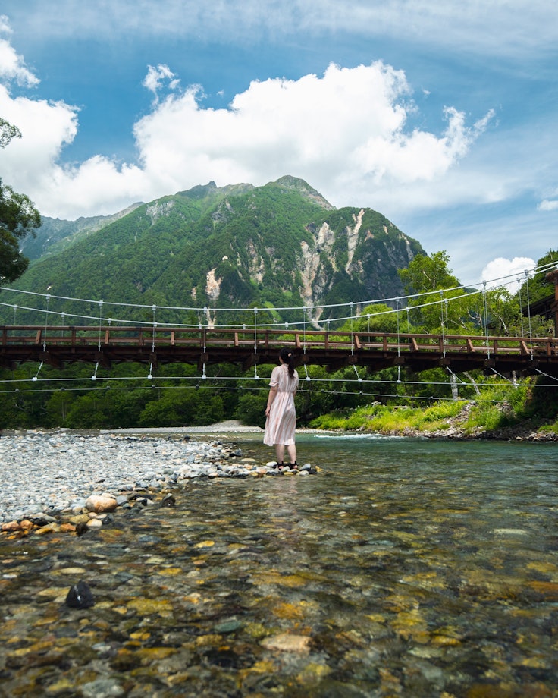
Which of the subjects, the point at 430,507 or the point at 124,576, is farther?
the point at 430,507

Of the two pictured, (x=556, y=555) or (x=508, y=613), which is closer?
(x=508, y=613)

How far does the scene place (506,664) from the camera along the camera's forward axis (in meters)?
1.80

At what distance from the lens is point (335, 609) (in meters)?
2.36

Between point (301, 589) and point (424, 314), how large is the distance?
38809mm

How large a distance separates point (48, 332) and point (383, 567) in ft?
254

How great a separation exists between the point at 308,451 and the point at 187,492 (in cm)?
923

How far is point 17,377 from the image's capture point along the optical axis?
57031 mm

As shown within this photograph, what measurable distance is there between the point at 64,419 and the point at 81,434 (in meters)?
33.4

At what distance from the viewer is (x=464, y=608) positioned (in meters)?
2.35

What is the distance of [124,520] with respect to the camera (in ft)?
14.6

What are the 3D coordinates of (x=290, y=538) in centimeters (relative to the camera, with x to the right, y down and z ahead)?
(9, 151, 374)

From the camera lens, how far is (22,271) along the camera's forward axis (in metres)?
27.1

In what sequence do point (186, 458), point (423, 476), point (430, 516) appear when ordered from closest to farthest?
point (430, 516), point (423, 476), point (186, 458)

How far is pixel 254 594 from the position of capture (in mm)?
2564

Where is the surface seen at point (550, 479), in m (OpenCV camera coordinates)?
(4.22, 2.02, 7.29)

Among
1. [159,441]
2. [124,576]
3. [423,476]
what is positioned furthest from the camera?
[159,441]

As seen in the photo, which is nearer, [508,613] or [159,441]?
[508,613]

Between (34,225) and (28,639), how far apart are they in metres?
29.5

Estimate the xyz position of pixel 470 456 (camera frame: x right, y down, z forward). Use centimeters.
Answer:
(490, 275, 1201)

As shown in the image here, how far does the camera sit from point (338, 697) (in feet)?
5.25

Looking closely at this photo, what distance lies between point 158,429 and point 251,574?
50.0 m

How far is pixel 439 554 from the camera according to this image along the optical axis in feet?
10.7
